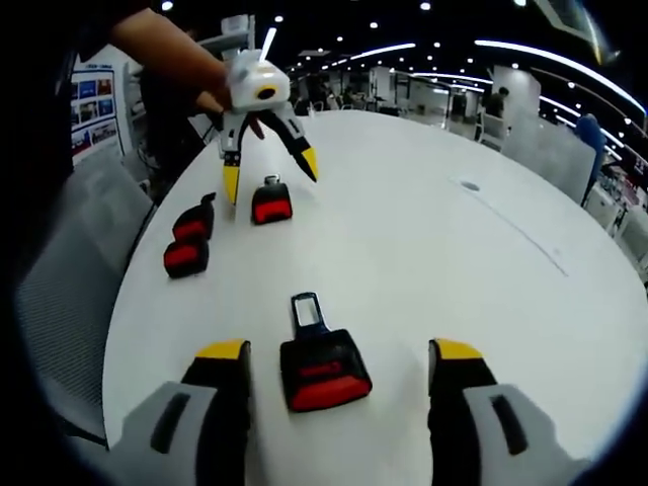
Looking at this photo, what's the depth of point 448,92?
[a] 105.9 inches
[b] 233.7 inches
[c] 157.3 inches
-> [c]
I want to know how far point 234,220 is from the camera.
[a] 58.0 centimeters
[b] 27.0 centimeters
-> [b]
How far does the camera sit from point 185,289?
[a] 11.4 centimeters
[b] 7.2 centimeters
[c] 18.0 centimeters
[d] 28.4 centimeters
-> [c]
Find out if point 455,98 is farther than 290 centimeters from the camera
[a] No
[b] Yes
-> [b]
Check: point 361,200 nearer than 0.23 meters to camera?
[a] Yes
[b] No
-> [b]
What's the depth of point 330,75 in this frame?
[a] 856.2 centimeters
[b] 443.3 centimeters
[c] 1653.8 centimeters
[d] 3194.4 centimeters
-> [b]
